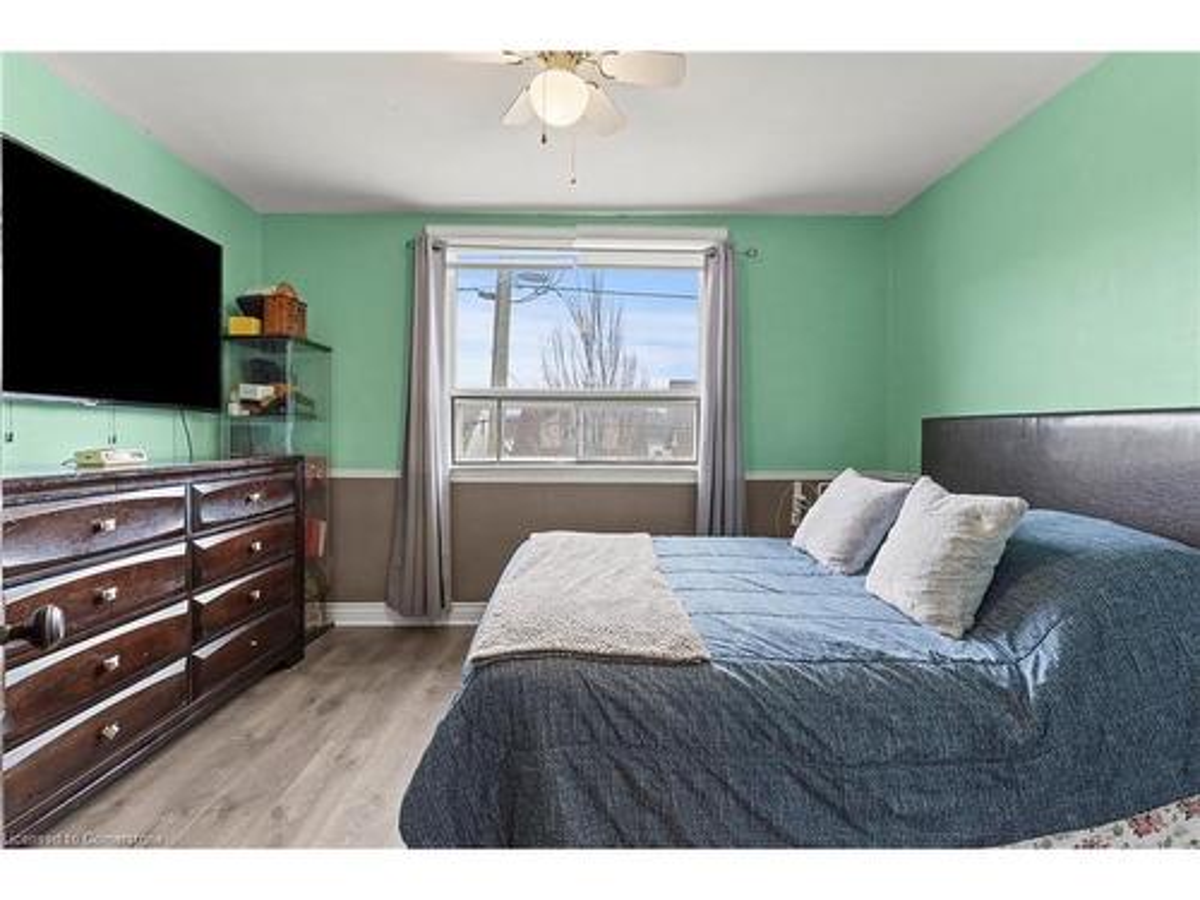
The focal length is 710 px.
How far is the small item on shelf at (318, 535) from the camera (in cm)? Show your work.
Opposite edges: (316, 518), (316, 558)
Physical span ≈ 21.3 cm
Apparent span = 558 - 518 = 40 px
Distance = focal length · physical span / apparent span = 710 · 21.3 / 40 = 378.1 cm
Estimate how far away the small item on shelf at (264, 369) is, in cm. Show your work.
Opposite edges: (245, 370), (284, 376)
Physical span ≈ 21.2 cm
Apparent span = √((284 - 245)² + (376 - 370)²) = 39 px
Distance = focal length · physical span / apparent span = 710 · 21.2 / 39 = 385.9 cm
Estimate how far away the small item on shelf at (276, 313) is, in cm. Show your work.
Opposite edges: (236, 304), (307, 304)
Physical span ≈ 36.8 cm
Apparent span = 307 - 236 = 71 px
Distance = focal length · physical span / apparent span = 710 · 36.8 / 71 = 368.0 cm
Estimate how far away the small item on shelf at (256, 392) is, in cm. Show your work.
Opposite edges: (237, 391), (275, 393)
Physical span ≈ 19.4 cm
Apparent span = √((275 - 237)² + (393 - 391)²) = 38 px
Distance = focal length · physical span / apparent span = 710 · 19.4 / 38 = 362.5 cm
